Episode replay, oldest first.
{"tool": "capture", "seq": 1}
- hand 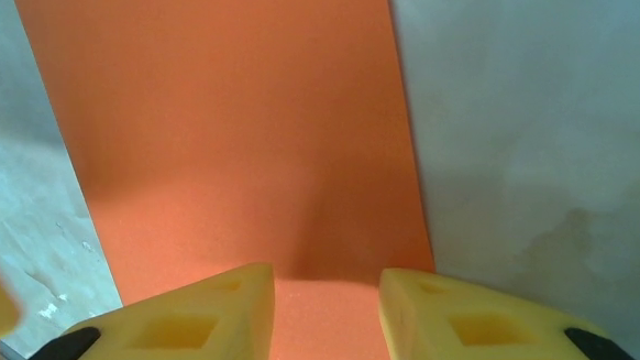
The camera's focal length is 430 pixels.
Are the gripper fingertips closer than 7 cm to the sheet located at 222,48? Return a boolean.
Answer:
True
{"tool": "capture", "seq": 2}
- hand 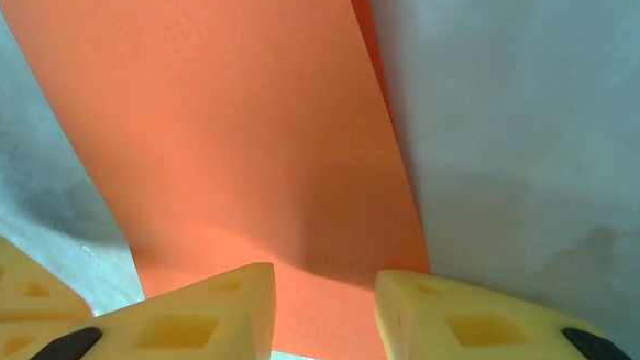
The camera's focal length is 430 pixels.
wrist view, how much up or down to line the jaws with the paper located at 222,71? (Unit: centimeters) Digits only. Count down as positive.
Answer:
-4.4
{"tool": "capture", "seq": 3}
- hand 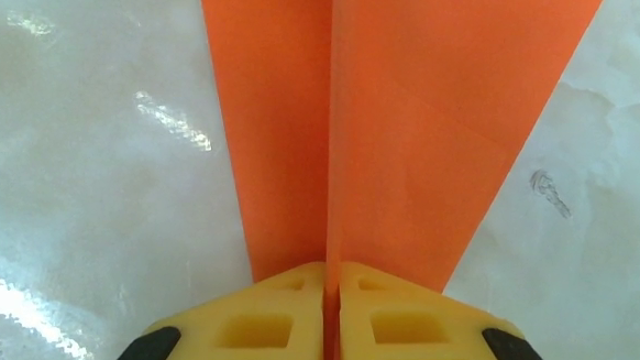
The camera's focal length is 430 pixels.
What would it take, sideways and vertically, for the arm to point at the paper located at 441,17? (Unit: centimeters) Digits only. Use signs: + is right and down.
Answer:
2.6, -4.9
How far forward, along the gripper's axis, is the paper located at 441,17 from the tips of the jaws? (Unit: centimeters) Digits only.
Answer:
3.5
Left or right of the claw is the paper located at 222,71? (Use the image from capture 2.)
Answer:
left
